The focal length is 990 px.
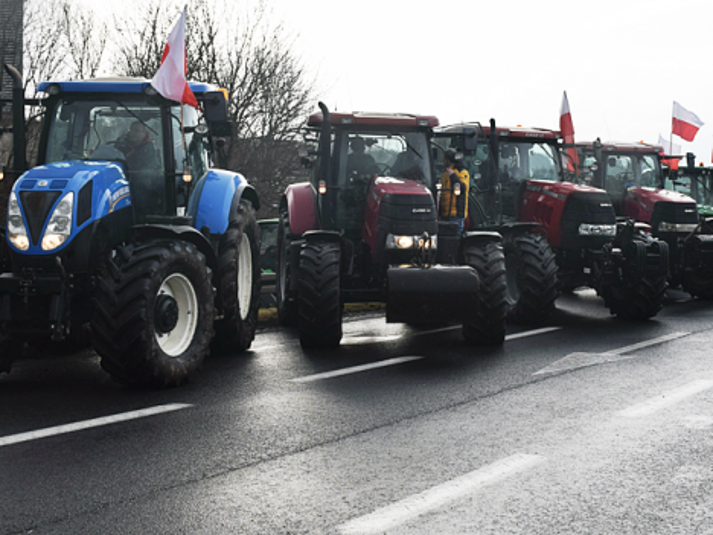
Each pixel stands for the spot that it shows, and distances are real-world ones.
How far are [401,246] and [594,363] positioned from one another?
251 cm

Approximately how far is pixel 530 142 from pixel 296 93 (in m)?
18.6

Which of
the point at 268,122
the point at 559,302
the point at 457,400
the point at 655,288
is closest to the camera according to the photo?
the point at 457,400

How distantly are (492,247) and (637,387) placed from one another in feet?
9.63

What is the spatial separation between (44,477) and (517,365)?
210 inches

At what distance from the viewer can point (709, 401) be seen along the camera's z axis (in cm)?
808

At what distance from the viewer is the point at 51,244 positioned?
819 cm

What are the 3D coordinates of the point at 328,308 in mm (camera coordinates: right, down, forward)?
(-292, 434, 10605)

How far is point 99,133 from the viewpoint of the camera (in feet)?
31.6

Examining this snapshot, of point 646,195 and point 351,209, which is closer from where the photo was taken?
point 351,209

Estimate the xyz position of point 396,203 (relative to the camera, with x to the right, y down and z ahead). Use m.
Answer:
(0.45, -0.72, 11.13)

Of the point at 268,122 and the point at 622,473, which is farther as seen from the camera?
the point at 268,122

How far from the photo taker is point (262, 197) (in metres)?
32.1

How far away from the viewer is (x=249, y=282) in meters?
11.4

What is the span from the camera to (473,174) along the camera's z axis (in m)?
15.1

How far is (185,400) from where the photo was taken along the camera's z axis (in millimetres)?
8063

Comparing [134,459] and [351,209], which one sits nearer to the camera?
[134,459]

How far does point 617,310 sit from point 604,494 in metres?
9.61

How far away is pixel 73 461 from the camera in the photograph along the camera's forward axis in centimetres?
612

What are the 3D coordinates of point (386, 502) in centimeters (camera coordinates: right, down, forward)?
(16, 123, 526)

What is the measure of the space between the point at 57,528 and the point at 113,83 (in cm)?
576

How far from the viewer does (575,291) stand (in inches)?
781

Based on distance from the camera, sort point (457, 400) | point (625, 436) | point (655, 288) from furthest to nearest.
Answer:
point (655, 288)
point (457, 400)
point (625, 436)
